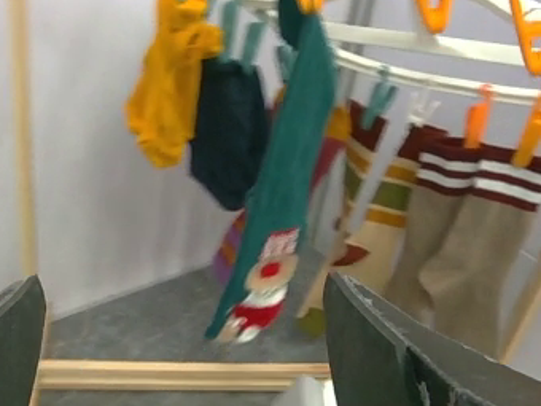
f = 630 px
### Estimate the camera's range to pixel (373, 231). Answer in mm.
approx. 772 mm

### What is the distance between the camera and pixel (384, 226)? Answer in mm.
approx. 766 mm

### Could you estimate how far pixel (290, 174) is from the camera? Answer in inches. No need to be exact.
approx. 16 in

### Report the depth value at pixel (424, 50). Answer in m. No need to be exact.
approx. 0.57 m

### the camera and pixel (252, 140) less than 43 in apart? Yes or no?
yes

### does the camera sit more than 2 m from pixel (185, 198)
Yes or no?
no

